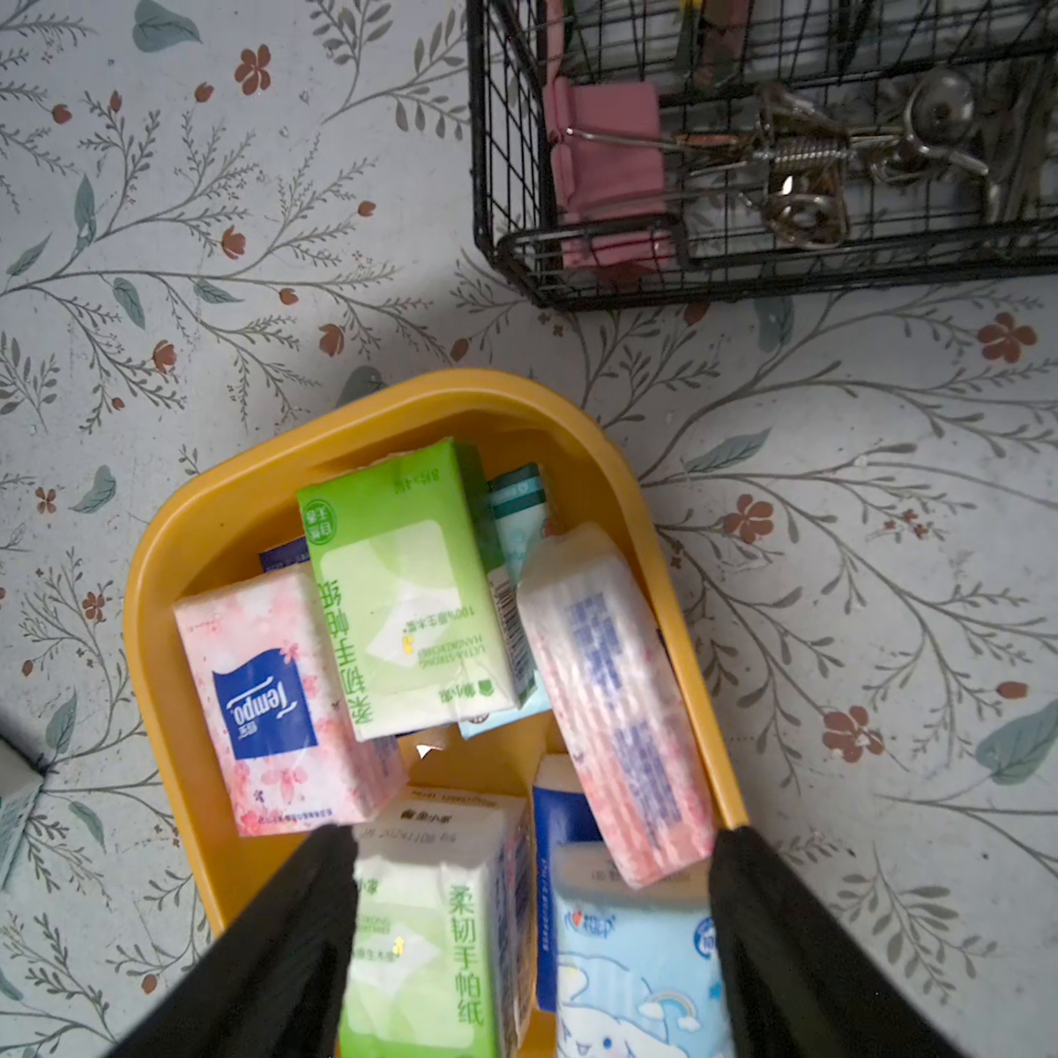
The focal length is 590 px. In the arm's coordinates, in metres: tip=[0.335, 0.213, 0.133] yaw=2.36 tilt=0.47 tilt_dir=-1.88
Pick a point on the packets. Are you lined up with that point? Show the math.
Packets: at (398, 596)
Spot straight below the gripper: (590, 730)
Gap right in the image ≈ -0.058 m
Gap up in the image ≈ 0.026 m
Image right, in the arm's axes = (cos(yaw), sin(yaw)) = (cos(2.36), sin(2.36)) = (-0.710, 0.704)
Image up, in the arm's axes = (-sin(yaw), cos(yaw)) = (-0.704, -0.710)
Move = gap right × image right + gap up × image up = -0.058 × (-0.710, 0.704) + 0.026 × (-0.704, -0.710) = (0.023, -0.059) m
New position = tip + move = (0.335, 0.213) + (0.023, -0.059) = (0.358, 0.154) m
Length of the move = √(0.023² + (-0.059)²) = 0.063 m
Lined up (within 0.02 m)? 0.063 ≥ 0.02, so no
